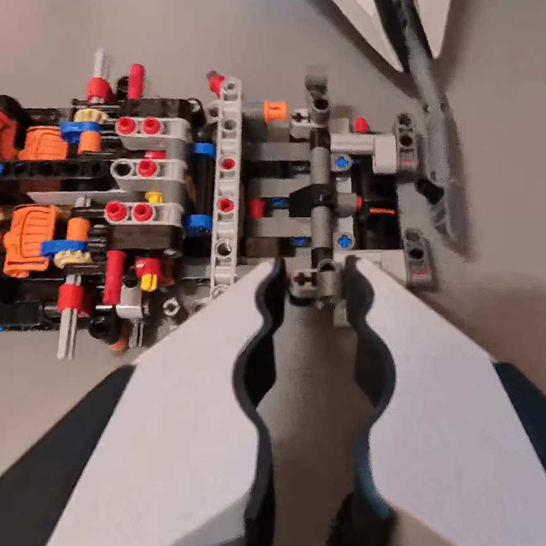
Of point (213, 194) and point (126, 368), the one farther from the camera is point (213, 194).
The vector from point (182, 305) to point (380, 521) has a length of 12.1 centimetres.
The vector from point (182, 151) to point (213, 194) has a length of 1.7 centimetres.
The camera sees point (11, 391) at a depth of 18.3 centimetres.
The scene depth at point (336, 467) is 16.7 centimetres.
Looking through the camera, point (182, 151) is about 17.9 centimetres away.
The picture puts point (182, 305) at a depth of 17.7 centimetres.
